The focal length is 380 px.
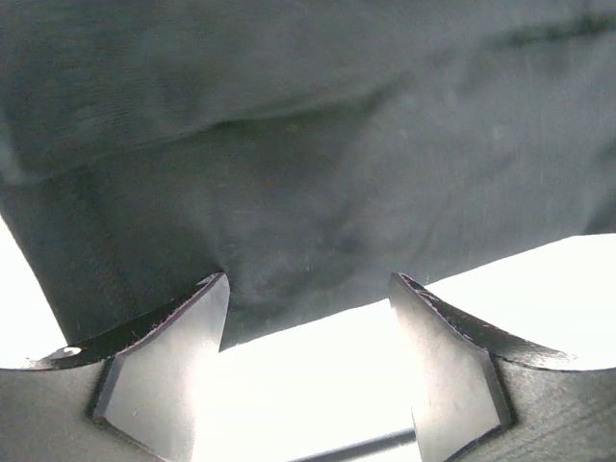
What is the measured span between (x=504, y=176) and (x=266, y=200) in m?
0.11

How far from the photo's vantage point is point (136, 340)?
8.2 cm

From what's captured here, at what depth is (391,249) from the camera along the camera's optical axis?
6.50 inches

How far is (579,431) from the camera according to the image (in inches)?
1.87

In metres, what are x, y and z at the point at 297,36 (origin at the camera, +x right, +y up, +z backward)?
(-0.004, 0.062, -0.116)

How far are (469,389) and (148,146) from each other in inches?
4.27

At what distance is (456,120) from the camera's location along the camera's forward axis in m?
0.15

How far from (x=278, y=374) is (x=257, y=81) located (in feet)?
0.44

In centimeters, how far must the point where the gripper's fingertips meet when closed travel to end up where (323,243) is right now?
1.7

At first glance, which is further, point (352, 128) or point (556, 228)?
point (556, 228)

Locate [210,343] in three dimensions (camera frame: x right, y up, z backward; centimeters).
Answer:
(-3.3, -3.4, -12.3)

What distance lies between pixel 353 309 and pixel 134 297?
0.09 metres

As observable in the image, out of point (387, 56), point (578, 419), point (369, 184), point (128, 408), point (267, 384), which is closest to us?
point (578, 419)

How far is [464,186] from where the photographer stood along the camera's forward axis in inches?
6.60

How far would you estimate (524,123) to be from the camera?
0.549 ft

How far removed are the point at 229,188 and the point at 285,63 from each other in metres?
0.04

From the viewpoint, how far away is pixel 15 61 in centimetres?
9.2

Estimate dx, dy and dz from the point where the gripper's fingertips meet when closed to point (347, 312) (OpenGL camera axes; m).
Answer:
(0.019, -0.018, -0.026)

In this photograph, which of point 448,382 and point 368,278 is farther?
point 368,278

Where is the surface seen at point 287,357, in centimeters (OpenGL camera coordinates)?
(-1.1, -5.7, -18.0)

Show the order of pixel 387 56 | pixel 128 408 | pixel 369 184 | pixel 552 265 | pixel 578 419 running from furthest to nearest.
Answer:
1. pixel 552 265
2. pixel 369 184
3. pixel 387 56
4. pixel 128 408
5. pixel 578 419

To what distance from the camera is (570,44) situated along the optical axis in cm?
15.7

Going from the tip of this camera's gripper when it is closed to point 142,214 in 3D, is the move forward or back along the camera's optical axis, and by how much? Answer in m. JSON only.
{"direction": "back", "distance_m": 0.027}

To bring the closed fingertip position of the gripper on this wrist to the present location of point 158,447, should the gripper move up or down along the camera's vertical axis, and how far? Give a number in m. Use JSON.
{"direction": "down", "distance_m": 0.029}

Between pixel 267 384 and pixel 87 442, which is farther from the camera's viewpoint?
pixel 267 384

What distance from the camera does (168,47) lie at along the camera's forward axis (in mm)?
106

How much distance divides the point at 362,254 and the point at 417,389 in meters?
0.07
